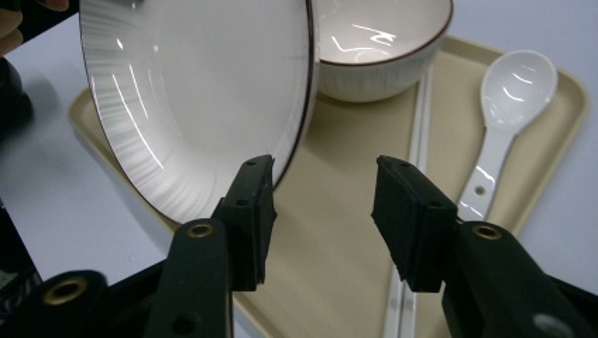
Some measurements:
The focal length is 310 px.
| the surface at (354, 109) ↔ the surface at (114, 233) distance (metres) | 0.241 |
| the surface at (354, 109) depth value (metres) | 0.282 |
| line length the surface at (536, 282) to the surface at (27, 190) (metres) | 0.418 |
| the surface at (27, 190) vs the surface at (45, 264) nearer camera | surface at (45, 264) |
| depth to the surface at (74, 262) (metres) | 0.265 |
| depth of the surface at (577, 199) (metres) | 0.201 |
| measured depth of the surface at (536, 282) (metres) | 0.055 |
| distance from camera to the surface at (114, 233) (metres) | 0.269 |
